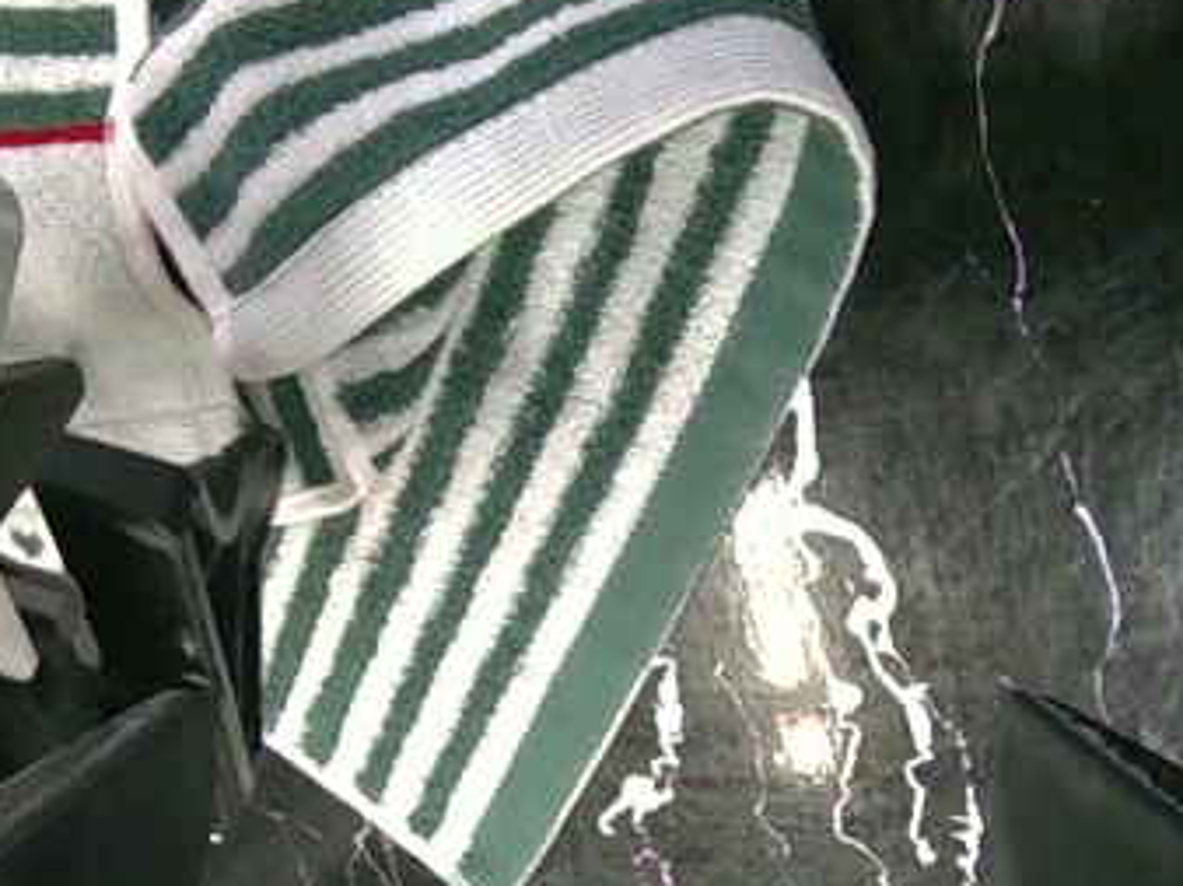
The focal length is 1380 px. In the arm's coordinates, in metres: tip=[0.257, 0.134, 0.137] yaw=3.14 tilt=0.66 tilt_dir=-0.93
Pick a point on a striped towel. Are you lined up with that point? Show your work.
Striped towel: pixel (488, 148)
Going straight down, the gripper lands at: (892, 441)
Offset right in the picture ≈ -0.053 m
Offset up in the picture ≈ 0.055 m
Picture right, in the arm's axes = (cos(yaw), sin(yaw)) = (cos(3.14), sin(3.14)) = (-1.000, 0.002)
Picture up, in the arm's axes = (-sin(yaw), cos(yaw)) = (-0.002, -1.000)
Move = offset right · picture right + offset up · picture up = -0.053 · (-1.000, 0.002) + 0.055 · (-0.002, -1.000) = (0.053, -0.055) m
Target = tip + move = (0.257, 0.134) + (0.053, -0.055) = (0.310, 0.079) m
Distance to move = √(0.053² + (-0.055)²) = 0.076 m
Lined up (within 0.02 m)? 0.076 ≥ 0.02, so no
